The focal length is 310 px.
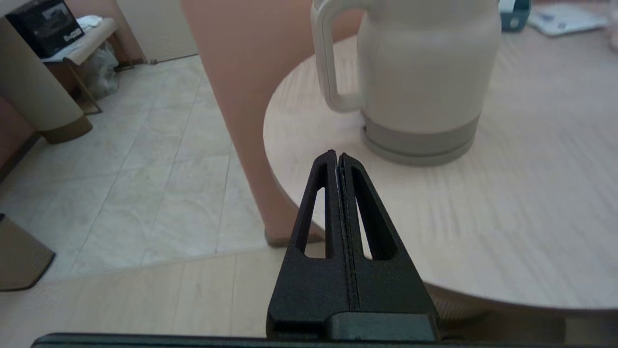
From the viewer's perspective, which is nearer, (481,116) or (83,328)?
(481,116)

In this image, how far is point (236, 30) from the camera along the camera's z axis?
67.3cm

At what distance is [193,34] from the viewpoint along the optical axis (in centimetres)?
67.3

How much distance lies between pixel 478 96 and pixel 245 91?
573 mm

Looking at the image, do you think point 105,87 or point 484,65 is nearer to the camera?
point 484,65

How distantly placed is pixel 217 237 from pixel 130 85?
1.72m

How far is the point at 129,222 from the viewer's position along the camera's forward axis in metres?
1.41

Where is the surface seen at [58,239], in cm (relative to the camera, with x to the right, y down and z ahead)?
(-113.8, 27.4, 140.6)

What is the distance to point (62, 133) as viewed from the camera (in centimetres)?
190.2

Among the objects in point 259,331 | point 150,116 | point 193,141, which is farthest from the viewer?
point 150,116

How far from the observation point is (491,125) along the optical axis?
426 millimetres

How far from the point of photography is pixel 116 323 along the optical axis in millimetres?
1092

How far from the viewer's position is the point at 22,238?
1.24 metres

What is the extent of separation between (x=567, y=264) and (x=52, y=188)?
6.945 feet

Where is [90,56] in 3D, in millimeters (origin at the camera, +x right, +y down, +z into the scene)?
(-1518, -842, 2151)

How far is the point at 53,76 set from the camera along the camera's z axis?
1.79m

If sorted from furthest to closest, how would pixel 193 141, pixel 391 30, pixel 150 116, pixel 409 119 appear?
pixel 150 116, pixel 193 141, pixel 409 119, pixel 391 30

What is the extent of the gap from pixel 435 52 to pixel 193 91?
215.7 centimetres

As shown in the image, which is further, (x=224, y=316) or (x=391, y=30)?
(x=224, y=316)

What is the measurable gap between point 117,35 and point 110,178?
1456 mm

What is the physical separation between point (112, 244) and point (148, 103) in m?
1.17

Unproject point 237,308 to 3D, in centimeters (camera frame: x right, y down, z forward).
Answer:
(-25.0, 44.5, 107.8)

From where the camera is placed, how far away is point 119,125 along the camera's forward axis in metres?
2.00
